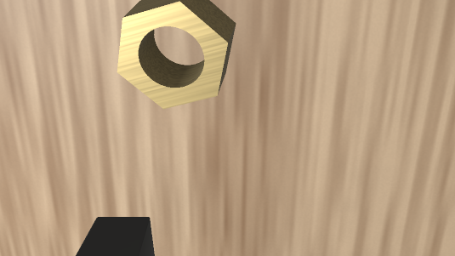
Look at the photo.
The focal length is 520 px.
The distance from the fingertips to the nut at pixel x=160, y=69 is 89 millimeters.
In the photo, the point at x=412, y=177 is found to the right of the gripper.
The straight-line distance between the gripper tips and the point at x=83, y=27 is 114 millimeters.
